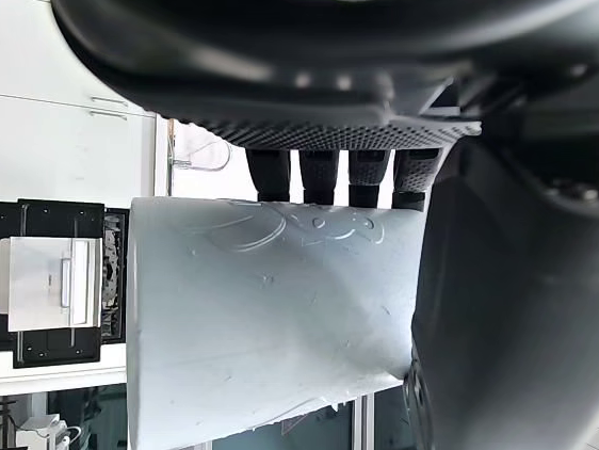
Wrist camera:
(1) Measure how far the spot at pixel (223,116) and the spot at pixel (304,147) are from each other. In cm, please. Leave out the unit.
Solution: 2.6
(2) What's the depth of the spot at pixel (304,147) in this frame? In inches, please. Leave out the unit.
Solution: 3.3
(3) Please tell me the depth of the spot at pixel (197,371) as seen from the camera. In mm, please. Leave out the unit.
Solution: 78
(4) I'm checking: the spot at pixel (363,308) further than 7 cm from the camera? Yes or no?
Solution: yes
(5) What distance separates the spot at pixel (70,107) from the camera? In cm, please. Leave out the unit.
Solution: 134.6
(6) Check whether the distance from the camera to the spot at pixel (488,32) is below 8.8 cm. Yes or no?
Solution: yes
